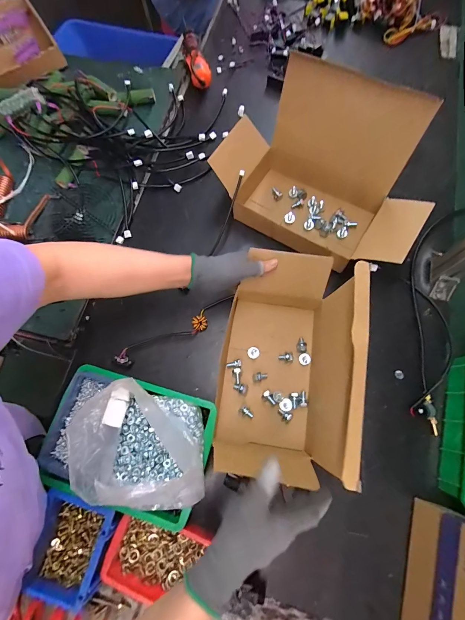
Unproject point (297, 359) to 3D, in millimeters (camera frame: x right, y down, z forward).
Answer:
(120, 92, 528)

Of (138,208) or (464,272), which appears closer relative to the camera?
(464,272)

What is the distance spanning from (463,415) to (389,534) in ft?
0.721

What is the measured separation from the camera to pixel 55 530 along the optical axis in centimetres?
44.3

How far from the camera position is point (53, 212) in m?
0.634

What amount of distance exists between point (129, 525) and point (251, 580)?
0.657 ft

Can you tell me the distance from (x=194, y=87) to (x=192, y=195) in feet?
1.128

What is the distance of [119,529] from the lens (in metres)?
0.425

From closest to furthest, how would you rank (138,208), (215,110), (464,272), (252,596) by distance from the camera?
1. (252,596)
2. (464,272)
3. (138,208)
4. (215,110)

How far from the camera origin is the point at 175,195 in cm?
66.3

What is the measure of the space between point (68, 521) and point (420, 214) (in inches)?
30.15

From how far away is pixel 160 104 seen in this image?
0.741 metres

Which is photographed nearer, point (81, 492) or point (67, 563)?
point (81, 492)

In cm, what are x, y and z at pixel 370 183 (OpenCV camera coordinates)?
(26.9, -24.6, 55.5)

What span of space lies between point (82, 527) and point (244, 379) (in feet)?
1.116

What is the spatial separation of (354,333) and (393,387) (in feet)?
0.886

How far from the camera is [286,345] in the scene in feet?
1.756

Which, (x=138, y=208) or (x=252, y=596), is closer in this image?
(x=252, y=596)

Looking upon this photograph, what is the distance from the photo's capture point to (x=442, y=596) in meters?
0.356

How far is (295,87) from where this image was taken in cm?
51.8

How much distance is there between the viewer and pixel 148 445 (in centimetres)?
43.5

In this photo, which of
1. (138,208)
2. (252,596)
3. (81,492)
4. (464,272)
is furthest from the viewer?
(138,208)

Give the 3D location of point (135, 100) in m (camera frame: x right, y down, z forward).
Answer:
(-0.247, -0.532, 0.724)
